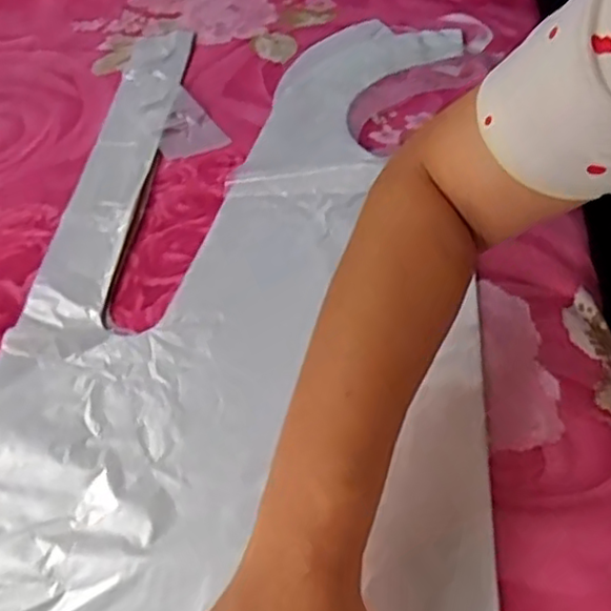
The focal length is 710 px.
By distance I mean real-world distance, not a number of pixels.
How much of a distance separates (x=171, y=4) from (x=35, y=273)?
0.426 metres

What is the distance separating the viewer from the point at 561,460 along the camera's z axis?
37.8cm

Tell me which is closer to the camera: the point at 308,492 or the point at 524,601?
the point at 308,492

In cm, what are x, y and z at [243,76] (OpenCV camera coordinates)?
(-6.0, -22.6, 69.5)

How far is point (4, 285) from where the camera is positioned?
1.688 ft

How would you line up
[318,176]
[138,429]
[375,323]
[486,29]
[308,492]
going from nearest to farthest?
1. [308,492]
2. [375,323]
3. [138,429]
4. [318,176]
5. [486,29]

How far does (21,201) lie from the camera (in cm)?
58.4

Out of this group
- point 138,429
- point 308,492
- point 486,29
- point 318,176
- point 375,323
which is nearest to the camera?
point 308,492

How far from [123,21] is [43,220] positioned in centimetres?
33.2

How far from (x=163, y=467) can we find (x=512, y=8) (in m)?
0.575

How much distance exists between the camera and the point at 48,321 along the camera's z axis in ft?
1.598

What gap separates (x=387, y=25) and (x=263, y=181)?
0.292 meters

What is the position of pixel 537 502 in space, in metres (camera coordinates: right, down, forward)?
(0.121, 0.102, 0.362)

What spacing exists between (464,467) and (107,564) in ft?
0.626

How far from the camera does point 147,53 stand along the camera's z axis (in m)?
0.725

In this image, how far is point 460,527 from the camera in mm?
353

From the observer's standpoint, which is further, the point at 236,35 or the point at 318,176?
the point at 236,35

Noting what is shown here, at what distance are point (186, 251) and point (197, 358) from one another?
10.6cm

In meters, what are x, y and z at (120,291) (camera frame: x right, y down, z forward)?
(-0.128, -0.010, 0.505)

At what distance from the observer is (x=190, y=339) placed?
46.6 cm

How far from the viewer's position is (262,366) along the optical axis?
44.6 cm

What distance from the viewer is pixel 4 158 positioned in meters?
0.630
